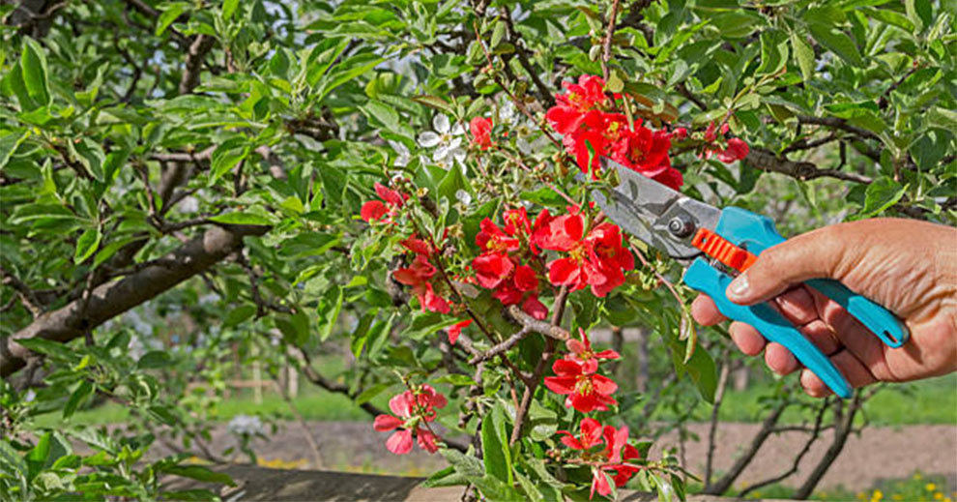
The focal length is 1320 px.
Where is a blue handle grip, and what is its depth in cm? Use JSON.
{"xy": [773, 321], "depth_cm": 74.9}
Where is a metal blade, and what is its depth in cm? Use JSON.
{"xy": [655, 212], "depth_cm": 74.8}
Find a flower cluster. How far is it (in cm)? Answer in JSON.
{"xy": [609, 132], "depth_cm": 72.6}
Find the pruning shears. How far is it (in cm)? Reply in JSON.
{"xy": [731, 256], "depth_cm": 74.1}
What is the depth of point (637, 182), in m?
0.738
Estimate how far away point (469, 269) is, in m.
0.764
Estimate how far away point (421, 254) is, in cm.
77.2
